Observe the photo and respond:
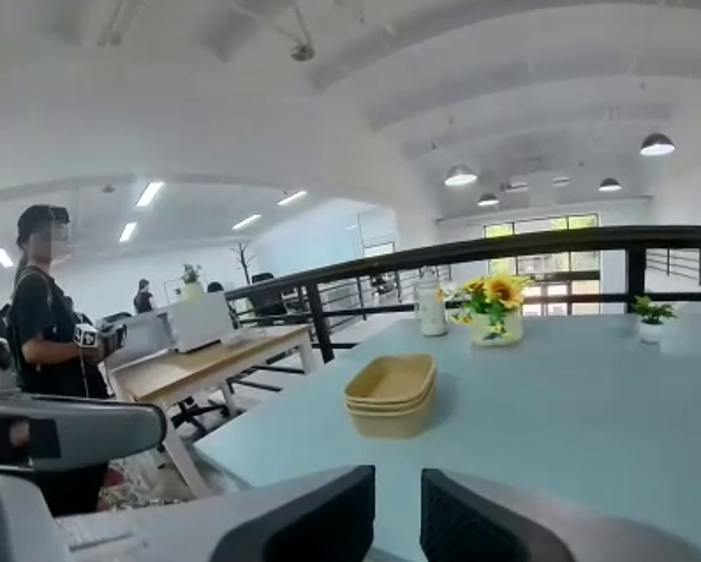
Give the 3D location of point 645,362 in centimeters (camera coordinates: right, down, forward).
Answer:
(52.5, 11.7, 28.9)

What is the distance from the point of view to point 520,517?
4.3 centimetres

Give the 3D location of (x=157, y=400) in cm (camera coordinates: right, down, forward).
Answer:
(-64.6, 35.1, 74.3)

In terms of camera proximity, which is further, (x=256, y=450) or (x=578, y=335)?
(x=578, y=335)

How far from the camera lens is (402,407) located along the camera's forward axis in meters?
0.296

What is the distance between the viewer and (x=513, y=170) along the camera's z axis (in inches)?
201.39

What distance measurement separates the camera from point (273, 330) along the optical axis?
4.404 feet

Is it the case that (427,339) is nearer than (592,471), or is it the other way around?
(592,471)

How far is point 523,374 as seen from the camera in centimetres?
38.5

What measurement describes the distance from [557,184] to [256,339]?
652.9 cm

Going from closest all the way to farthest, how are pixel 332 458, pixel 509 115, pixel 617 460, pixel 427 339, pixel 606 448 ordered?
pixel 617 460 < pixel 606 448 < pixel 332 458 < pixel 427 339 < pixel 509 115

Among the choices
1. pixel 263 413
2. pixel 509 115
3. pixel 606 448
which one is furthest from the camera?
pixel 509 115

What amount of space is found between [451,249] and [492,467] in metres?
0.836

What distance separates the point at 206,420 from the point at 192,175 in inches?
90.25

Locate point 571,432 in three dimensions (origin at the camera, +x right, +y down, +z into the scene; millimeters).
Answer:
(260, 171, 214)

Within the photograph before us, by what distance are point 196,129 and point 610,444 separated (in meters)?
3.473

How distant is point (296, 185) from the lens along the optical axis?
356.6 cm

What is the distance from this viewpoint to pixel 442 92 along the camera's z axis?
366.7cm

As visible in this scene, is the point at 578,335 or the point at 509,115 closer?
the point at 578,335

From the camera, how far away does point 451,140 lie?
469.3 cm

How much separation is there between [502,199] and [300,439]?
6790mm

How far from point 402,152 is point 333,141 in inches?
70.35

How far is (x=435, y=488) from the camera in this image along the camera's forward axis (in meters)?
0.069
